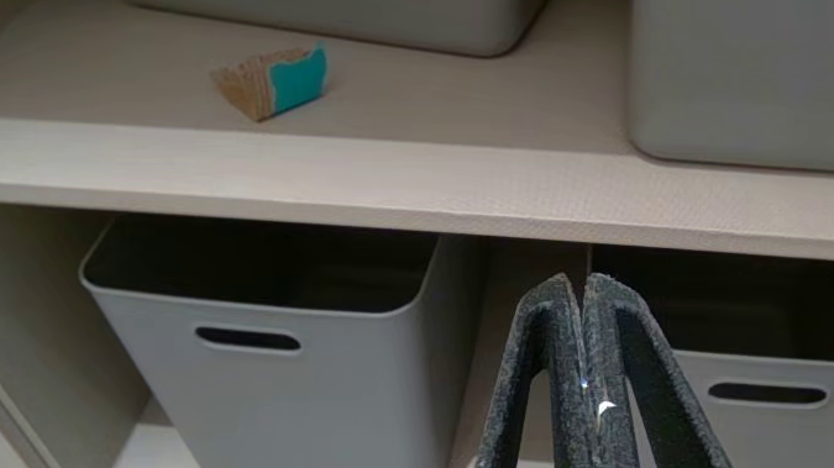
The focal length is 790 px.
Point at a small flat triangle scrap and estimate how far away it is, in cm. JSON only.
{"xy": [272, 82], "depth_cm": 49.8}
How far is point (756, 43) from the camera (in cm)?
40.8
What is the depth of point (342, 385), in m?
0.61
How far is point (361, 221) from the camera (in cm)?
46.5
